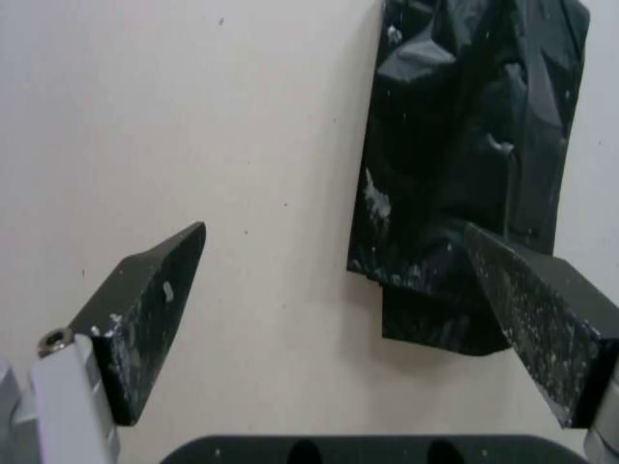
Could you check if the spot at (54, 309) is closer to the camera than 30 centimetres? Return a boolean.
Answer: false
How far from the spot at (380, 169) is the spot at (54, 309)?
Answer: 55.7 centimetres
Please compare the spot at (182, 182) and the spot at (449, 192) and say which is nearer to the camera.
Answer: the spot at (449, 192)
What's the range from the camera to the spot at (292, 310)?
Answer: 55.1 centimetres
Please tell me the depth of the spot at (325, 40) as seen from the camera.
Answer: 47.7 centimetres
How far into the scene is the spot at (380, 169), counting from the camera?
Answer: 43.2 centimetres
